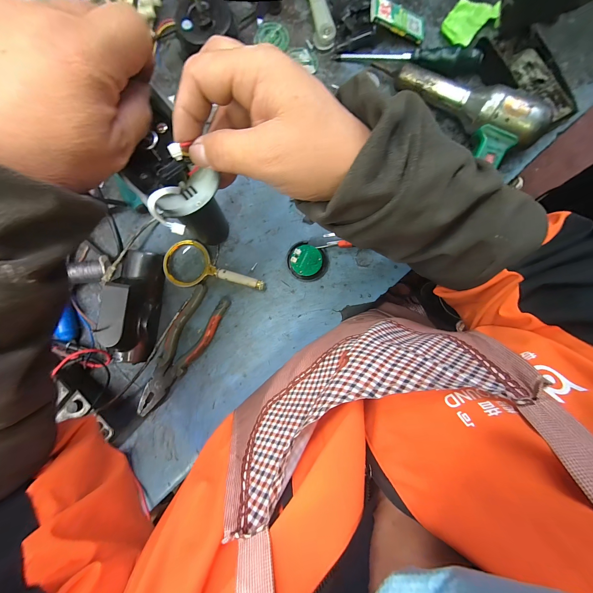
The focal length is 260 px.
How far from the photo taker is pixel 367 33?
388 mm

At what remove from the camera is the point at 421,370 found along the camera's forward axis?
0.166m

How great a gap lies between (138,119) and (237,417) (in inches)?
10.51

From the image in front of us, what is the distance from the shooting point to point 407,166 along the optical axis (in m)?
0.161

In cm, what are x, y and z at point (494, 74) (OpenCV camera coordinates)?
(29.3, -32.9, 37.9)

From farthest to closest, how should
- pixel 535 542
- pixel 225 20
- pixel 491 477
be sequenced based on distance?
1. pixel 225 20
2. pixel 491 477
3. pixel 535 542

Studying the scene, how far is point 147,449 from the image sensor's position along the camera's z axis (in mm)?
368

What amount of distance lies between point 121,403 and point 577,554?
0.459m

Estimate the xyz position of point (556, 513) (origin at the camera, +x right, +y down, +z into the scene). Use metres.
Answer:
(0.115, 0.096, 0.113)

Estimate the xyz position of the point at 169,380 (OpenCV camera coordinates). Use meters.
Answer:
(-0.179, 0.118, 0.362)

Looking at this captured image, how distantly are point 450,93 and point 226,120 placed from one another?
1.110ft

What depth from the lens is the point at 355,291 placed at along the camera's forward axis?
14.80 inches

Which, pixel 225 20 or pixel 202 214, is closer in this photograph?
pixel 202 214

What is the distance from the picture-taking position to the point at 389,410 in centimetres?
17.3

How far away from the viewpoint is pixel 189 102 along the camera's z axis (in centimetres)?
16.1

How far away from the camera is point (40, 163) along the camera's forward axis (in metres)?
0.128

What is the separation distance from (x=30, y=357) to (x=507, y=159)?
55.9 cm

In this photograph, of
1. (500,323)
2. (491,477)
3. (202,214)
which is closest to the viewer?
(491,477)

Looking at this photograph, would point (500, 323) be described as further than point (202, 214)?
No

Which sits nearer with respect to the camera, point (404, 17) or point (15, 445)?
point (15, 445)

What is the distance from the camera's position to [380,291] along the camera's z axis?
37.4 cm

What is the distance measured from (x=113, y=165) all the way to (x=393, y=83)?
0.426m

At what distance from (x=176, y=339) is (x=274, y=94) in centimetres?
32.6
